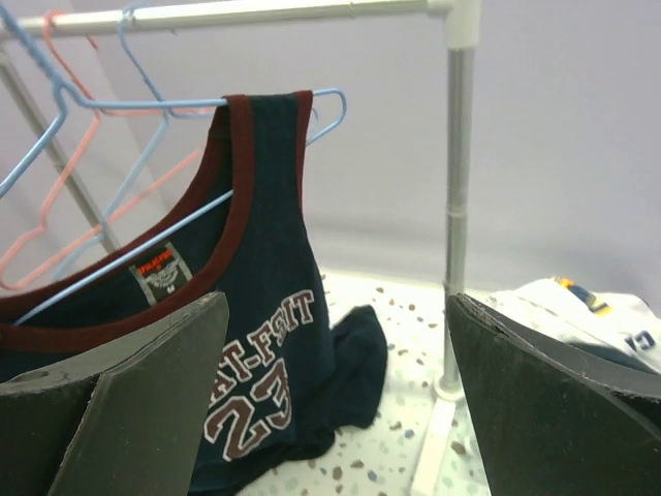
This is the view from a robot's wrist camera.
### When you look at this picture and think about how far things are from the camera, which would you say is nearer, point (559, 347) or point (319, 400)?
point (559, 347)

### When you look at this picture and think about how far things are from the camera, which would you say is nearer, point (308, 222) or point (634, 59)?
point (634, 59)

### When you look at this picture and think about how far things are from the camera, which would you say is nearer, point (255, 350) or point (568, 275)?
point (255, 350)

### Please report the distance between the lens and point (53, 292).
roughly 11 inches

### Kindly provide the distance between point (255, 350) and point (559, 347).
roughly 14 inches

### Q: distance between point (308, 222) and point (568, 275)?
roughly 20 inches

